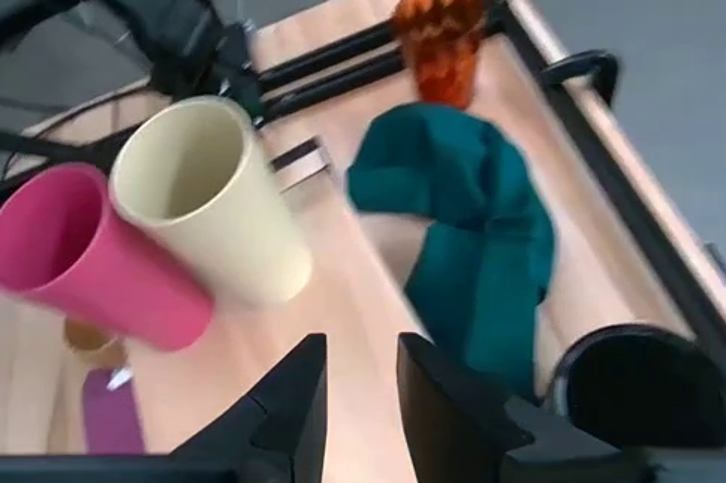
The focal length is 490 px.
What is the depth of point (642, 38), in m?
1.535
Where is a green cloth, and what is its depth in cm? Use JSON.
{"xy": [439, 171], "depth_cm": 47.4}
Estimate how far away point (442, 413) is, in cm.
7.6
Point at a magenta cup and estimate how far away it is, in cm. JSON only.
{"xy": [113, 263], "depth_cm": 24.6}
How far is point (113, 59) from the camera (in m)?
2.234
